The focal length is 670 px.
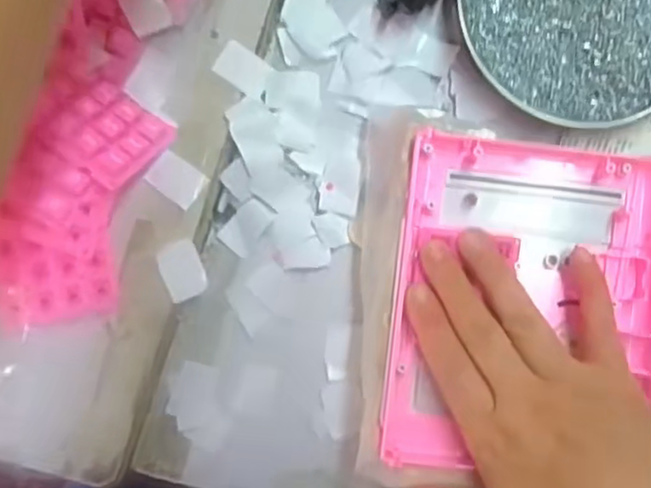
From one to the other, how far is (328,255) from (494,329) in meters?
0.105

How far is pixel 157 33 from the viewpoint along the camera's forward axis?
0.363 meters

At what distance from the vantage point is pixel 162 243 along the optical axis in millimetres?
359

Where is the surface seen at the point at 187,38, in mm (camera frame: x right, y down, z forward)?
(-70, -108, 366)

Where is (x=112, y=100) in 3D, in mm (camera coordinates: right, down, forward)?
(-104, -72, 356)

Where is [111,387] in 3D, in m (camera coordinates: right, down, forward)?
(-0.105, 0.073, 0.359)

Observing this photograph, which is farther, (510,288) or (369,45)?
(369,45)

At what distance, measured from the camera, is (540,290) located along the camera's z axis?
33.1 centimetres

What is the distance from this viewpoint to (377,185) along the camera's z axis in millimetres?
344

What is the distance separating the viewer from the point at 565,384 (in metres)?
0.292

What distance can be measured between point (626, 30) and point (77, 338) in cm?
33.1

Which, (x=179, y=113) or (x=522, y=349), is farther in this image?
(x=179, y=113)

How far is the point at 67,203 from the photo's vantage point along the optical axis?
0.341 meters

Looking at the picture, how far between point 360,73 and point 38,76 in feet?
0.569

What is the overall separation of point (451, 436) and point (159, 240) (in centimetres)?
17.8

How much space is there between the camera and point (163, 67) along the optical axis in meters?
0.365

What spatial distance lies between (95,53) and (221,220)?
0.104 meters

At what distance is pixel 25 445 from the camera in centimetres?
35.7

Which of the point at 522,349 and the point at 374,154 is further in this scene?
the point at 374,154

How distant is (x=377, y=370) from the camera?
12.81 inches

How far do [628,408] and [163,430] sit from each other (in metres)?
0.235
